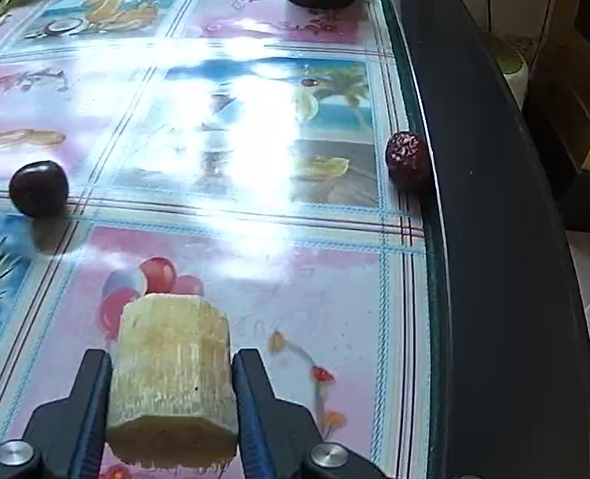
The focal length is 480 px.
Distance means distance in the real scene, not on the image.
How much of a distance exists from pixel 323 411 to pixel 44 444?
10.3 centimetres

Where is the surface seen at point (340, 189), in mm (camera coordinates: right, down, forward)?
(21, -23, 221)

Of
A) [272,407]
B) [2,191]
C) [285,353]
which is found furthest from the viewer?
[2,191]

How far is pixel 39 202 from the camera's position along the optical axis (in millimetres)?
190

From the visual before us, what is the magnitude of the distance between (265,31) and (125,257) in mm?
204

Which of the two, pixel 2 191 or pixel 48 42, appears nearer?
pixel 2 191

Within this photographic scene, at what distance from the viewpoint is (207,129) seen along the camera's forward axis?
9.68 inches

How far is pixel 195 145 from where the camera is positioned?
0.238m

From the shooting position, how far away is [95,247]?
19.4 centimetres

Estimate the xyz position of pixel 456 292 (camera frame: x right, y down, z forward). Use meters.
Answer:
(0.062, 0.019, 0.177)

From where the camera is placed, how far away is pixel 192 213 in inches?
8.22

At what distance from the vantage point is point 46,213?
19.6cm

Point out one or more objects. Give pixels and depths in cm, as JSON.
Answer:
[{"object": "red date", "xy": [404, 152], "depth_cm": 21.6}]

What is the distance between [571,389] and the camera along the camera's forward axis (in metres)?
0.157

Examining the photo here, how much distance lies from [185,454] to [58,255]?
131mm

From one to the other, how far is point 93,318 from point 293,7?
0.928 ft

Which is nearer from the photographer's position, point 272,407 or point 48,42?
point 272,407

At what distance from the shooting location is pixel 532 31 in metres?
1.197
